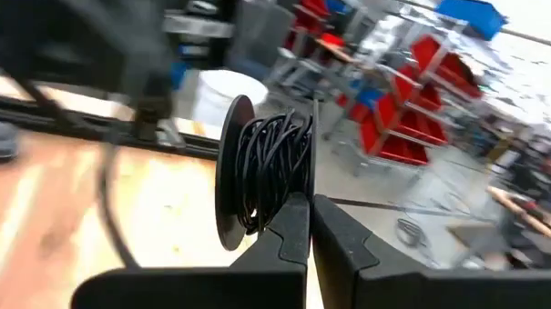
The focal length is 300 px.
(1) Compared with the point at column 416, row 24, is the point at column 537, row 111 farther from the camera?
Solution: Yes.
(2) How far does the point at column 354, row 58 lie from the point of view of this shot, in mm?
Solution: Somewhere near 3415mm.
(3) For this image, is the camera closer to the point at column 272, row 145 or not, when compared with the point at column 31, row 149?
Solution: Yes.
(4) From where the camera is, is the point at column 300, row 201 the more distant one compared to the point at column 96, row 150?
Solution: No.
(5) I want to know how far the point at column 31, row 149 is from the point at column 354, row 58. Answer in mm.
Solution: Straight line: 3392mm.
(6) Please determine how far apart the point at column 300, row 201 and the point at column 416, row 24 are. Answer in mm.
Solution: The distance is about 3710mm.
